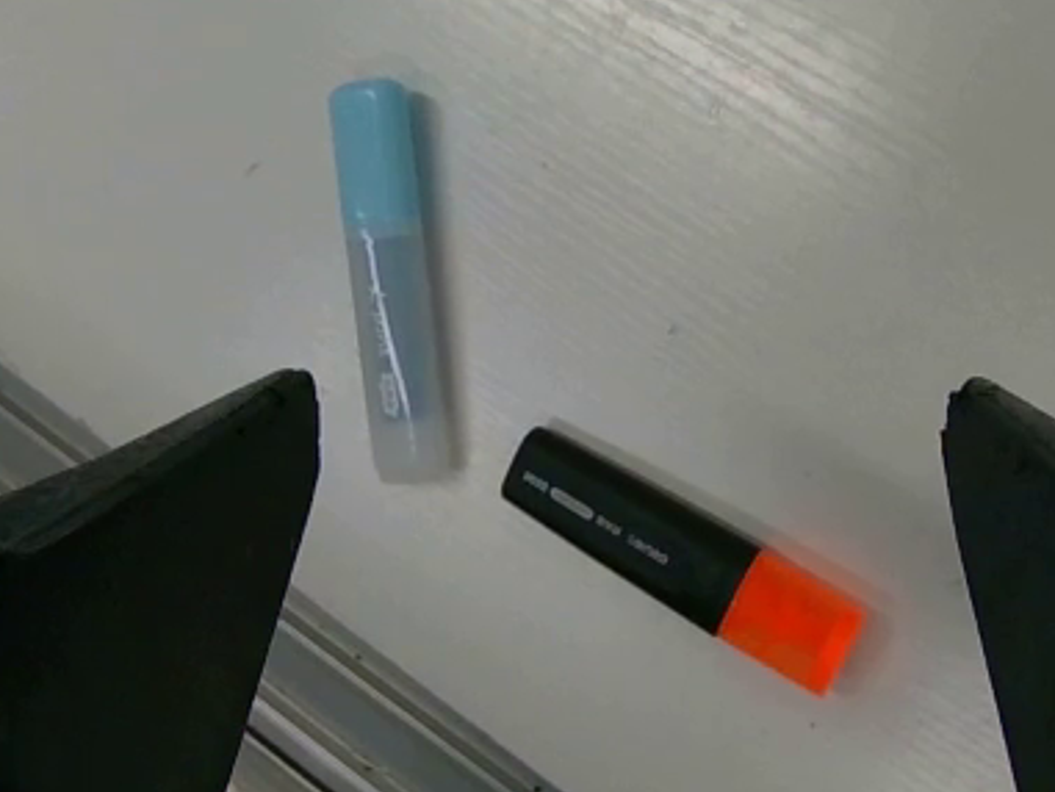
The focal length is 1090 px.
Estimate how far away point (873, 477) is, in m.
0.29
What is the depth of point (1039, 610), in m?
0.11
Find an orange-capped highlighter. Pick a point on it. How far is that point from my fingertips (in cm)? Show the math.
Where the fingertips would meet: at (626, 400), depth ~ 14.9 cm
Orange-capped highlighter: at (746, 594), depth ~ 28.6 cm
Forward = object depth - fingertip depth = 28.6 - 14.9 = 13.7 cm
Right of the fingertips ~ 2.6 cm
Down from the fingertips ~ 6.9 cm
Distance = sqrt(forward**2 + right**2 + down**2) = sqrt(13.7**2 + 2.6**2 + 6.9**2) = 15.6 cm
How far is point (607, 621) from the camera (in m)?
0.31
